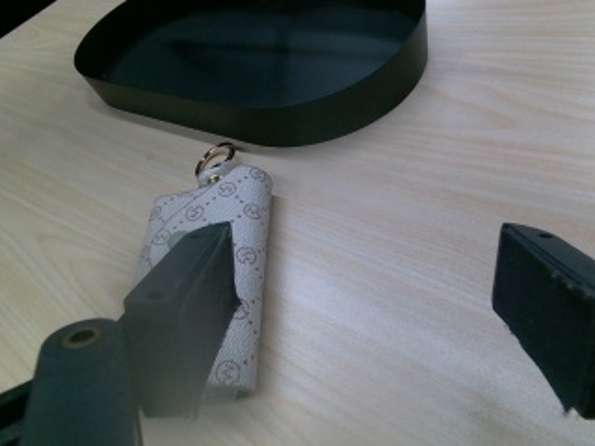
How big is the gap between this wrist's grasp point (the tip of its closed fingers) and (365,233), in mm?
78

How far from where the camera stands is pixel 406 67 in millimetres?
222

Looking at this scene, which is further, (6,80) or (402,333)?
(6,80)

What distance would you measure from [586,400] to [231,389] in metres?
0.114

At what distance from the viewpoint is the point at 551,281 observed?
0.073 meters

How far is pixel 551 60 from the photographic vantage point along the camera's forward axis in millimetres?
215

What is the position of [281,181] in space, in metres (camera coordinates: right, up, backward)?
(-0.008, 0.023, -0.225)

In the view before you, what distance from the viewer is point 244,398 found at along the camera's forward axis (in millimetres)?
160

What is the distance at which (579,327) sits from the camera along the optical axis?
0.065m

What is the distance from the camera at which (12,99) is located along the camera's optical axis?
400mm

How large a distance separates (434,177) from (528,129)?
0.179 ft

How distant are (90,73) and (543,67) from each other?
34.1 centimetres

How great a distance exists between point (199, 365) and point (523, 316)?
0.223ft

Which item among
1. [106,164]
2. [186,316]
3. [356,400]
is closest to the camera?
[186,316]

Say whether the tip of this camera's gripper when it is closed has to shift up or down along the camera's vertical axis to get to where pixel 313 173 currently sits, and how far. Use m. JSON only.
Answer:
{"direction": "up", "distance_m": 0.033}

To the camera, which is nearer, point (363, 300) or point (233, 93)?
point (363, 300)

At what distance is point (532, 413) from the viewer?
0.413ft

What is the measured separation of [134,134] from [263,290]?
185 mm

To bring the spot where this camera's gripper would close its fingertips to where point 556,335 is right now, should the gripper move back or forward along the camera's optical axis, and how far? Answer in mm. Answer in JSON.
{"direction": "back", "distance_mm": 39}

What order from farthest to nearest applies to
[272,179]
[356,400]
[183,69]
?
[183,69] → [272,179] → [356,400]

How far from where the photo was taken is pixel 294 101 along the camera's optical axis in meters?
0.261

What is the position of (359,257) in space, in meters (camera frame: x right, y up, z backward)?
(0.028, -0.015, -0.181)

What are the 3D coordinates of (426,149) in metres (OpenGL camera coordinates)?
(0.067, 0.038, -0.206)

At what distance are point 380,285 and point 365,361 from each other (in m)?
0.033

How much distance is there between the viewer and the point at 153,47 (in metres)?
0.374

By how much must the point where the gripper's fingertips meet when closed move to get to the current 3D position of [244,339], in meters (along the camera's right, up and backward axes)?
(-0.037, -0.037, -0.041)

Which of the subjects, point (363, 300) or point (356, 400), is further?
point (363, 300)
